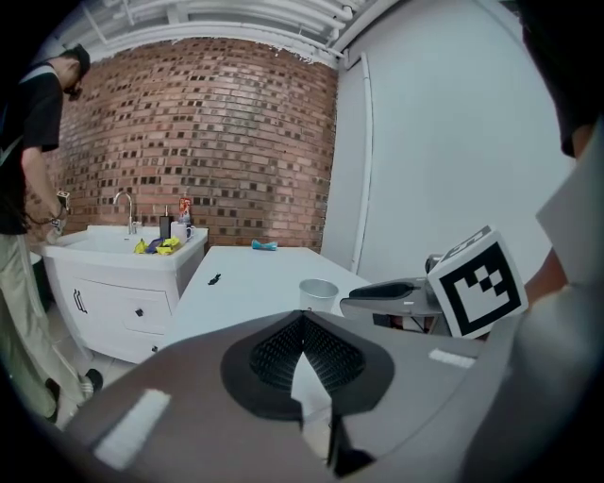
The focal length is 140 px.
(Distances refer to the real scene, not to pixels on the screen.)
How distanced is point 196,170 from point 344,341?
1.04 m

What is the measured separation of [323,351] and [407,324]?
101 millimetres

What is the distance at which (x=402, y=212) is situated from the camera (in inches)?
22.12

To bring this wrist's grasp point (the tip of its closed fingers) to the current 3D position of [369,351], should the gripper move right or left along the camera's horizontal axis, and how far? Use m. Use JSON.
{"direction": "right", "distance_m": 0.025}

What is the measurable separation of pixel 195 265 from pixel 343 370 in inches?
31.39

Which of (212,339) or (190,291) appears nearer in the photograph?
(212,339)

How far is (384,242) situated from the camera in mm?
646

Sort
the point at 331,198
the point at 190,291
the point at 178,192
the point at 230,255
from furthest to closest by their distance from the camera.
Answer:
the point at 331,198 > the point at 178,192 > the point at 230,255 > the point at 190,291

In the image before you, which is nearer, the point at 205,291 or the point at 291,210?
the point at 205,291

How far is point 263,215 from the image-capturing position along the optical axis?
92.9cm

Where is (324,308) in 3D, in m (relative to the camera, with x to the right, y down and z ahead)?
(0.039, 0.117, 0.232)

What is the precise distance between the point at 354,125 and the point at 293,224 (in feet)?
2.72

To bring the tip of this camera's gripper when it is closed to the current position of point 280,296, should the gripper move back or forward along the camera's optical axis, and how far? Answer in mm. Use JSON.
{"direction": "forward", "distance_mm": 250}

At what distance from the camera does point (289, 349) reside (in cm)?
8.4

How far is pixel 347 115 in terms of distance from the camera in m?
0.84

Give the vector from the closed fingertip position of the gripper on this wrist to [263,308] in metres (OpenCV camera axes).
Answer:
(-0.094, 0.101, 0.189)

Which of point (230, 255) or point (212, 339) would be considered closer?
point (212, 339)

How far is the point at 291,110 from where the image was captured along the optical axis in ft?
2.72

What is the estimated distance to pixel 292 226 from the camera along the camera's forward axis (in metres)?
1.02

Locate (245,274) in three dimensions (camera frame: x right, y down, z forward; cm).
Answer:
(-19.1, 11.4, 46.1)

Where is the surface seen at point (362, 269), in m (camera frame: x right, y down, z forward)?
(0.345, 0.162, 0.762)

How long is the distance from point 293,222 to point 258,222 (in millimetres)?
254

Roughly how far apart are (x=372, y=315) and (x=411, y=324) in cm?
4.3

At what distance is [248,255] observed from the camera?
655mm

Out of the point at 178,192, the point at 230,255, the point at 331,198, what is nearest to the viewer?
the point at 230,255

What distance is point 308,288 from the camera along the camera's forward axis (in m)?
0.28

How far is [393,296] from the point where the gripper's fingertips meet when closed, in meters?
0.14
